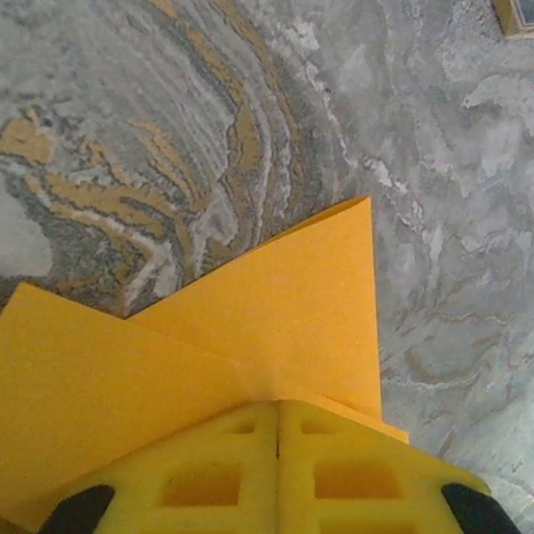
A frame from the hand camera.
Operator: how much do i slide the jaws over and up or down so they're lined up on the folded layers seen at [287, 300]
Answer in m. Use a full sentence.
Robot: Pointing the fingers straight at the folded layers seen at [287, 300] calls for a shift of 0.002 m right and 0.024 m up.
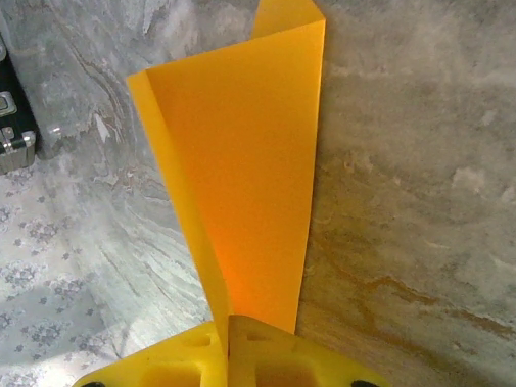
Operator: how much do i slide the jaws over and up or down so they're lined up on the sheet seen at [253, 166]
Answer in m. Use a full sentence.
Robot: Pointing the fingers straight at the sheet seen at [253, 166] calls for a shift of 0.006 m right and 0.036 m up.
